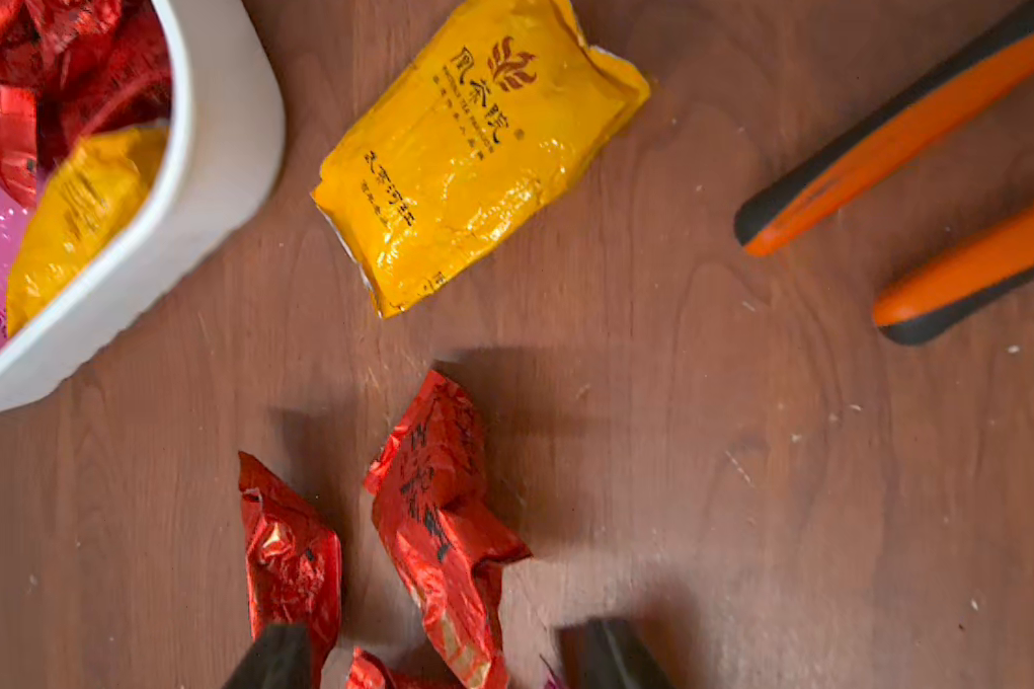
1. How broad is the yellow tea bag at (478, 138) (cm)?
about 5.8 centimeters
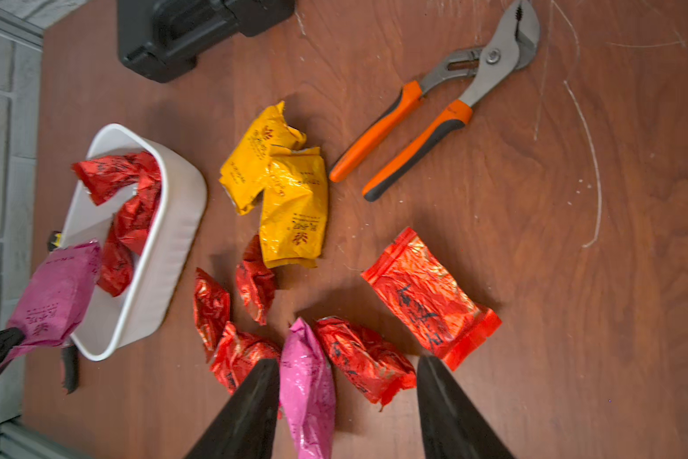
2. How broad is the red tea bag at (418, 290) (cm)?
about 4.9 centimeters
